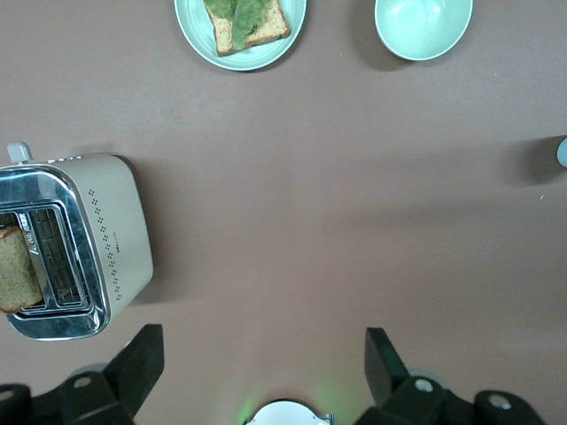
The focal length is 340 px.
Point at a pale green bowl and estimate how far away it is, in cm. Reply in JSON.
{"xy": [418, 30], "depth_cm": 51.7}
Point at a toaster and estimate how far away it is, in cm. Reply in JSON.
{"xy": [75, 207], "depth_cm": 43.9}
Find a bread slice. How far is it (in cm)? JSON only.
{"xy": [20, 291], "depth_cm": 45.3}
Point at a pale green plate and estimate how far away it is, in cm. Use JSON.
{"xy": [193, 19], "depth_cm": 52.8}
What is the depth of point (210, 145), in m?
0.588
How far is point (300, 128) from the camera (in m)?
0.576
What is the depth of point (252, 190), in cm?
60.6
